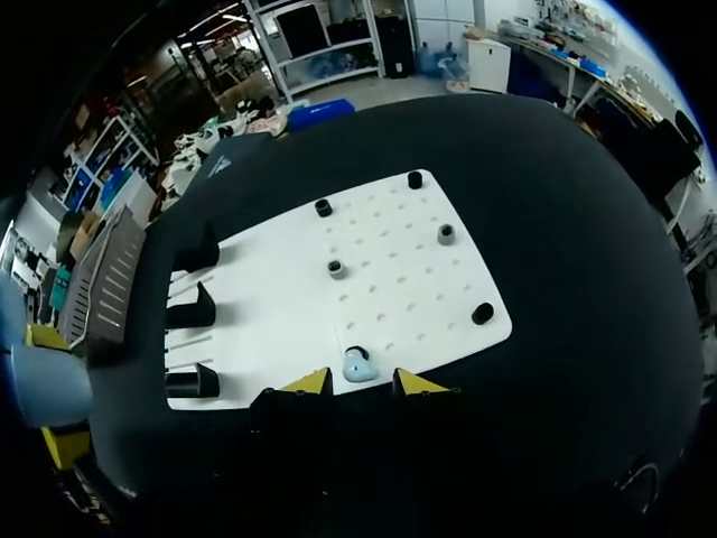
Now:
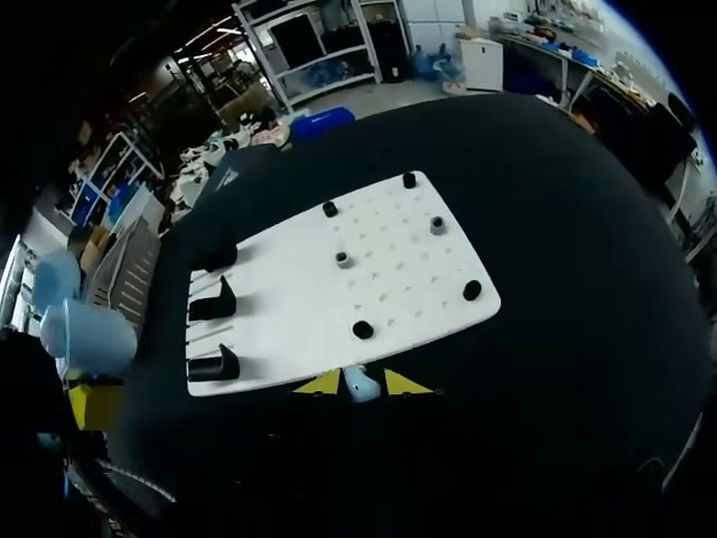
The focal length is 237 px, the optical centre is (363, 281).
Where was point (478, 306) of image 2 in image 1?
[488, 331]
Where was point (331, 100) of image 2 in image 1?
[331, 91]
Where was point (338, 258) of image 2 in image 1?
[331, 267]
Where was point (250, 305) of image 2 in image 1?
[231, 314]
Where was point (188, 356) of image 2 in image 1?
[167, 366]
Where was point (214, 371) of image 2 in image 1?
[191, 388]
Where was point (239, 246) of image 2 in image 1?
[221, 245]
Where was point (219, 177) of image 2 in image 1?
[211, 165]
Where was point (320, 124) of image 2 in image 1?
[319, 115]
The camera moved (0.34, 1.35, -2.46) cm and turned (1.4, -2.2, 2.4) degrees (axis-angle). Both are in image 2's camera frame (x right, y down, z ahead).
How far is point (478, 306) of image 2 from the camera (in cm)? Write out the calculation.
Same point in image 1: (488, 331)
Lens distortion: too large to triangulate
Estimated depth: about 15.0 cm
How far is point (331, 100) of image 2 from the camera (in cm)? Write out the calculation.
Same point in image 1: (331, 91)
Lens distortion: too large to triangulate
Estimated depth: about 218.1 cm
